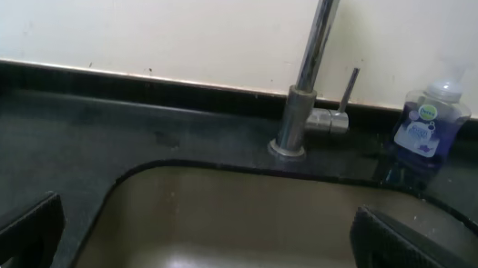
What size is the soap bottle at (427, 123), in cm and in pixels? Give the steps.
Physical size ≈ 13.6 cm
Edges: (405, 163), (452, 80)
Size in the image = √((452 - 405)² + (163 - 80)²) = 95 px
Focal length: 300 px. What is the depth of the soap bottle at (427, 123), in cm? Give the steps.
Depth = focal length · physical size / size in the image = 300 · 13.6 / 95 = 42.9 cm
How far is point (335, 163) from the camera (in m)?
0.422
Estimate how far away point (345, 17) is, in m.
0.457
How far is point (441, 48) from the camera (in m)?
0.473
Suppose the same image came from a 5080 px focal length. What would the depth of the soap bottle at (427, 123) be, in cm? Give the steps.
Depth = focal length · physical size / size in the image = 5080 · 13.6 / 95 = 727.2 cm
